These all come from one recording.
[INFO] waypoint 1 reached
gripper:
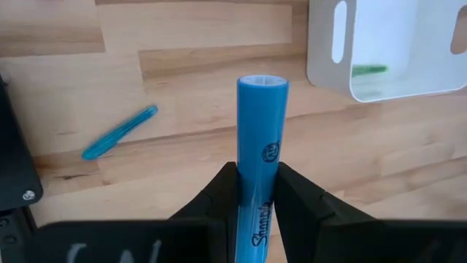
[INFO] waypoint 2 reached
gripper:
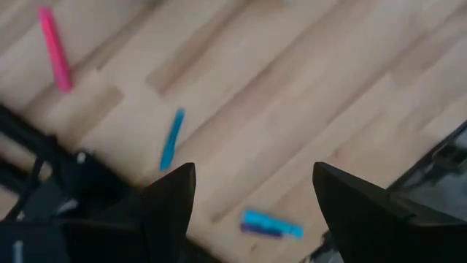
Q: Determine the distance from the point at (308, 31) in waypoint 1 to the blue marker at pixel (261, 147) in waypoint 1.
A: about 25.6 centimeters
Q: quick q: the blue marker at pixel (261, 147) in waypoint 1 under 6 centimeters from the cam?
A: no
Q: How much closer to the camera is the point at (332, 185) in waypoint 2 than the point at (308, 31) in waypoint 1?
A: 20.1 centimeters
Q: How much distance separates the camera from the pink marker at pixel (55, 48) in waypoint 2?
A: about 25.7 centimeters
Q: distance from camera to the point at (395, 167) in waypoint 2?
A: about 43.8 centimeters
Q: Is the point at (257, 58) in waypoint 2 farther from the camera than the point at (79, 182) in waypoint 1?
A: yes
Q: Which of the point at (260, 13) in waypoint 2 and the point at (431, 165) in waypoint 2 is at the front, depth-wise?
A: the point at (260, 13) in waypoint 2
